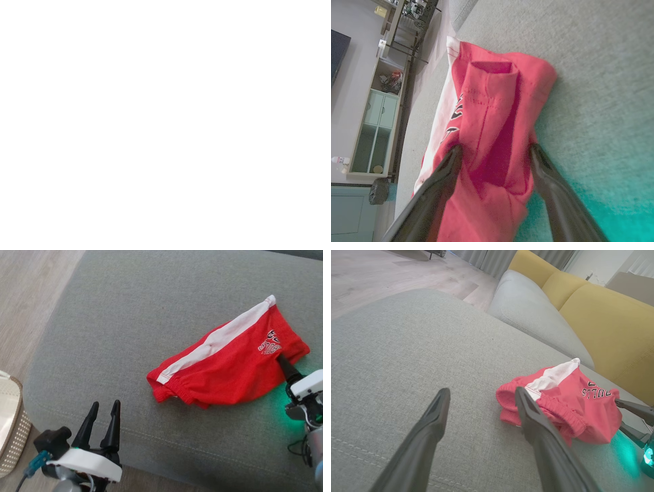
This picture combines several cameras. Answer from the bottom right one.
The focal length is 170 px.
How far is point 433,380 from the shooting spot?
21.3cm

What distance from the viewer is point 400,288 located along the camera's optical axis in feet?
3.535

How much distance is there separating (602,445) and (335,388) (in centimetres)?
38.2

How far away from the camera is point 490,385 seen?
25.3 cm

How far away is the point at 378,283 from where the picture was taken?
39.59 inches

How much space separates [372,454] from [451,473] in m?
0.075

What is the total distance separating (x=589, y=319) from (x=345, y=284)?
4.885 feet

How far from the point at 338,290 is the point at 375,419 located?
109.3cm

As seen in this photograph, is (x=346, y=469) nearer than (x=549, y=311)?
Yes

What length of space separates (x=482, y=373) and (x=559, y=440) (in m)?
0.199

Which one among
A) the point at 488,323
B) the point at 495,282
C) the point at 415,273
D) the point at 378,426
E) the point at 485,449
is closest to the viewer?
the point at 378,426

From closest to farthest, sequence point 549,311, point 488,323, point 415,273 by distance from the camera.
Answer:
point 488,323 < point 549,311 < point 415,273

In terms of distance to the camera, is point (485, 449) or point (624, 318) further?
point (624, 318)

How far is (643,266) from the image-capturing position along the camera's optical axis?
1.483 m

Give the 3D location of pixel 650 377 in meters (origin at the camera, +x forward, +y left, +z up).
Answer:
(0.700, -0.652, -0.026)

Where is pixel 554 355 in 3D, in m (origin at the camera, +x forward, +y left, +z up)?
(0.462, -0.169, 0.041)

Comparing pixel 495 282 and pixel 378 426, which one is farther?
pixel 495 282

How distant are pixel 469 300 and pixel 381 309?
4.483 feet

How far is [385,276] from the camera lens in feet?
3.586

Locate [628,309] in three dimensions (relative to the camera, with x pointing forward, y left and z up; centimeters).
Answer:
(83.1, -67.7, 30.5)

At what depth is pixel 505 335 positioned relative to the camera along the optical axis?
0.410 meters

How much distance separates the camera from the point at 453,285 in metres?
1.598

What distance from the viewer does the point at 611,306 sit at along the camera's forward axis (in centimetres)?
95.3
